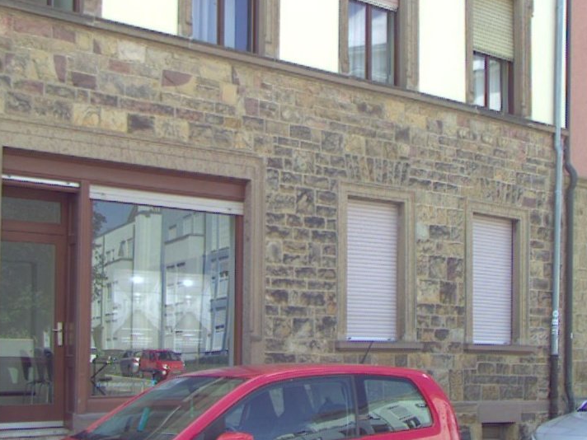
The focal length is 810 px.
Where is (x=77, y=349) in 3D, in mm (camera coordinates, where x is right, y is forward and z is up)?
(-2334, 8490, -1328)

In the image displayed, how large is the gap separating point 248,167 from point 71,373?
125 inches

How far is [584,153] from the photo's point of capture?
13.9 meters

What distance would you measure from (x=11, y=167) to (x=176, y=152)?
6.17ft

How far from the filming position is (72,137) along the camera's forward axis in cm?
862

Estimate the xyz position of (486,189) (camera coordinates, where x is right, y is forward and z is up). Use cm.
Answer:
(278, 1229, 39)

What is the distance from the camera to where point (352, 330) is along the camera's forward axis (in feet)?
35.3

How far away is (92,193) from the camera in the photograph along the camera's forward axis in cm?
884

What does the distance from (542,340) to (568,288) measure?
99 centimetres

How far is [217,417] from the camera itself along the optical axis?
485 cm

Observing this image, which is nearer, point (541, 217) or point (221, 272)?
point (221, 272)

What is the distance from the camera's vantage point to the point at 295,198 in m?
10.2

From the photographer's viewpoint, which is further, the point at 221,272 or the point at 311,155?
the point at 221,272

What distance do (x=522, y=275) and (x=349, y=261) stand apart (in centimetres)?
323

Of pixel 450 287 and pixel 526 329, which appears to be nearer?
pixel 450 287

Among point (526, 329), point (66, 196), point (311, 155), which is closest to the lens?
point (66, 196)

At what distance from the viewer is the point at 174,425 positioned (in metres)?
4.67

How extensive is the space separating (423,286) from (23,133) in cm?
574

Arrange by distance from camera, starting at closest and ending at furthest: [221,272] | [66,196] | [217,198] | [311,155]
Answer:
1. [66,196]
2. [217,198]
3. [311,155]
4. [221,272]

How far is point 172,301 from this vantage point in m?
9.35

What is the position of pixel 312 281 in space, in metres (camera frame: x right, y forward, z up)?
(0.23, 10.19, -0.74)

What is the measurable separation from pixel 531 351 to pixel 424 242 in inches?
107

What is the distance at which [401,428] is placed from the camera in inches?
224
